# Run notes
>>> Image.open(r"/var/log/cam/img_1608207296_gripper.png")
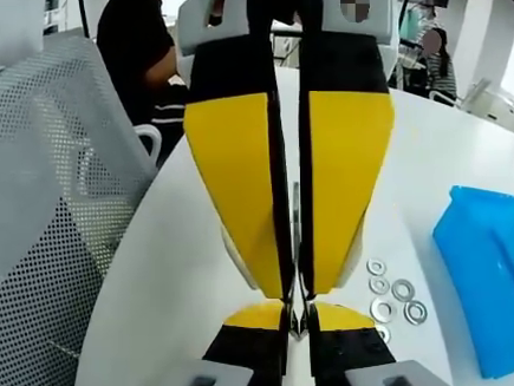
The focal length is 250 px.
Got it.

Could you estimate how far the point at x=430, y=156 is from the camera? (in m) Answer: Approximately 0.306 m
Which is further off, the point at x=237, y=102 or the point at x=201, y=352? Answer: The point at x=201, y=352
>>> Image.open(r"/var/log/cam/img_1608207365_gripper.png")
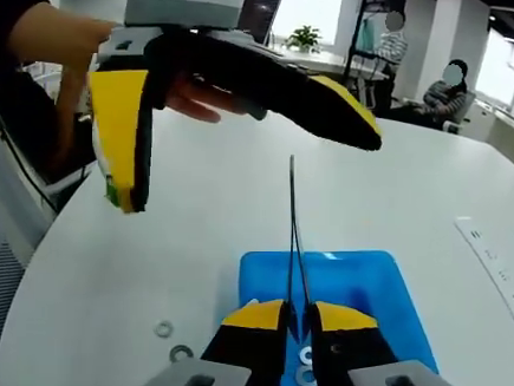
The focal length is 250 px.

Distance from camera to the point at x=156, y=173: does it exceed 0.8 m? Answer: No
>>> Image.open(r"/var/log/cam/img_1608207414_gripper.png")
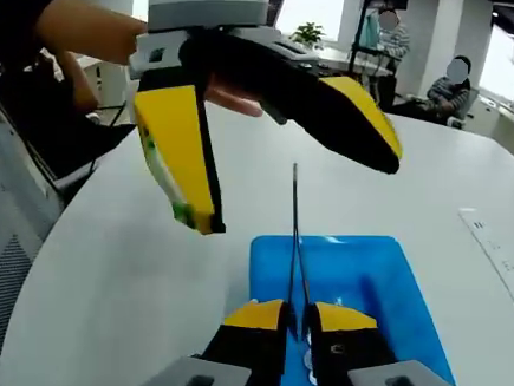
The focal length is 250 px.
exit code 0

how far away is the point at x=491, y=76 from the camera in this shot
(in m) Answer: Approximately 2.709 m
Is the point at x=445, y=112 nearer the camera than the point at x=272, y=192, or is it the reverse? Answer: The point at x=272, y=192
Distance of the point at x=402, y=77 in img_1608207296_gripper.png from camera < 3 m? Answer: Yes
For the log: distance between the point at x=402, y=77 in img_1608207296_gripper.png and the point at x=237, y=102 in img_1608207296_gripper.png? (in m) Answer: Approximately 2.354 m
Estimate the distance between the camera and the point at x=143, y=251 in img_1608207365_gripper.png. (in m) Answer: Approximately 0.235 m
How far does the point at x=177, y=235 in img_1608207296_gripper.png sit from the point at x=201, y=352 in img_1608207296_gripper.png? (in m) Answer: Approximately 0.090 m
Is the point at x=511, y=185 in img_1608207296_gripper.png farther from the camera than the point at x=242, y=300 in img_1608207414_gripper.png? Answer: Yes
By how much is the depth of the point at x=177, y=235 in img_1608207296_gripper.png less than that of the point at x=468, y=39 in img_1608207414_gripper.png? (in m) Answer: 2.031 m
